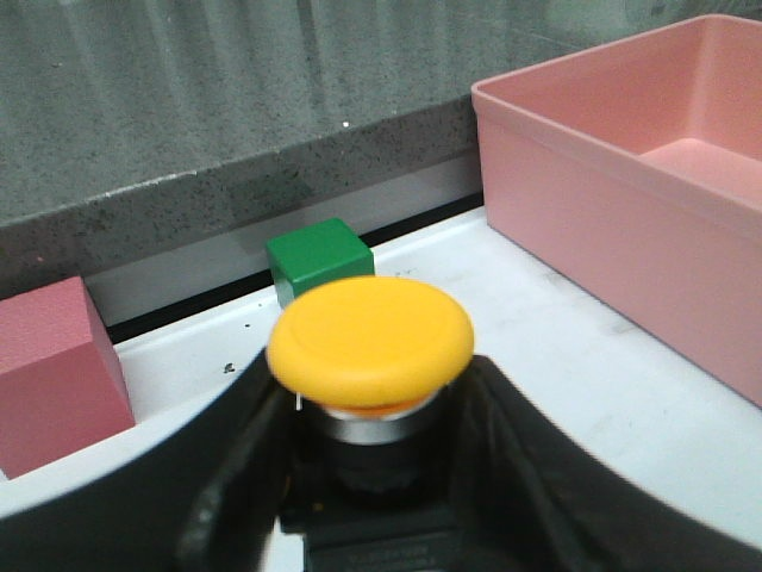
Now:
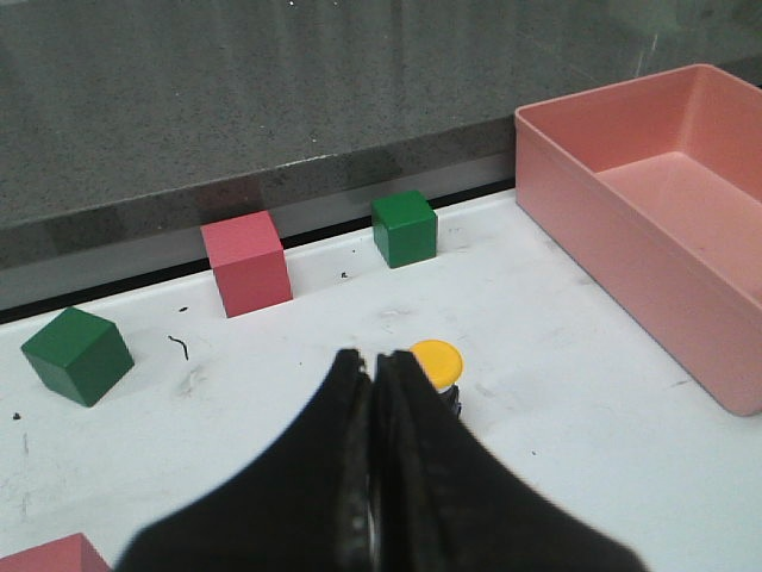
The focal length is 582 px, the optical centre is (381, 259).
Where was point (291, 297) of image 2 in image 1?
[131, 422]
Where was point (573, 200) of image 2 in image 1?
[586, 202]
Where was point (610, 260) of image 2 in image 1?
[667, 291]
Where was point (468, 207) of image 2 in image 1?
[420, 239]
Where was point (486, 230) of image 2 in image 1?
[451, 269]
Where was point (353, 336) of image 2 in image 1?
hidden
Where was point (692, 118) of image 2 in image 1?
[705, 90]
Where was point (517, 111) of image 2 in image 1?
[475, 87]
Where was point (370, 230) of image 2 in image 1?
[273, 289]
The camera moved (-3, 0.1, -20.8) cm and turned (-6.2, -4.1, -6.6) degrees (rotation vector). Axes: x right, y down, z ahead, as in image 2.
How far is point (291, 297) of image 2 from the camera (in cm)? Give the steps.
Match in image 1: (131, 422)
Lens distortion: small
Without the rotation = (131, 422) rotated by (6.2, 4.1, 6.6) degrees = (171, 327)
Disparity in x = 171 - 291 = -120 px
Pixels from centre = 171 - 381 = -210 px
Depth = (focal length × move right - pixels from centre × move ahead) / disparity = (582 × (-3) - (-210) × (-20.8)) / (-120) = (-1746 - 4368) / (-120) = -6114 / (-120) = 51.0 cm
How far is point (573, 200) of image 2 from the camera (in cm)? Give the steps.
Match in image 1: (586, 202)
Lens distortion: small
Without the rotation = (586, 202) rotated by (6.2, 4.1, 6.6) degrees = (647, 163)
Disparity in x = 647 - 573 = 74 px
Pixels from centre = 647 - 381 = 266 px
Depth = (focal length × move right - pixels from centre × move ahead) / disparity = (582 × (-3) - 266 × (-20.8)) / 74 = (-1746 - (-5532.8)) / 74 = 3786.8 / 74 = 51.2 cm
